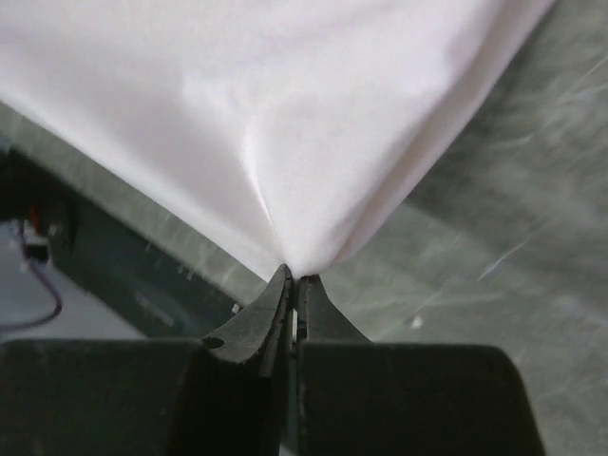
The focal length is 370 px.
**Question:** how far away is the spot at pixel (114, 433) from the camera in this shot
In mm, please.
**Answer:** Somewhere near 29 millimeters.

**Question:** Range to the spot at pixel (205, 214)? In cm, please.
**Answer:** Approximately 16.5 centimeters.

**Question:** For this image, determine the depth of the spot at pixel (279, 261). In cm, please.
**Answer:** Estimated at 14.5 centimeters.

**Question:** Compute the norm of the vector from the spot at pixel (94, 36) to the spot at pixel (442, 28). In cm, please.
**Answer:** 17.2 centimeters or so.

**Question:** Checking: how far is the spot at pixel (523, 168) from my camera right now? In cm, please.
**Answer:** Somewhere near 16.9 centimeters.

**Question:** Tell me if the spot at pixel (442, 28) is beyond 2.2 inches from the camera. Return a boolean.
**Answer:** true

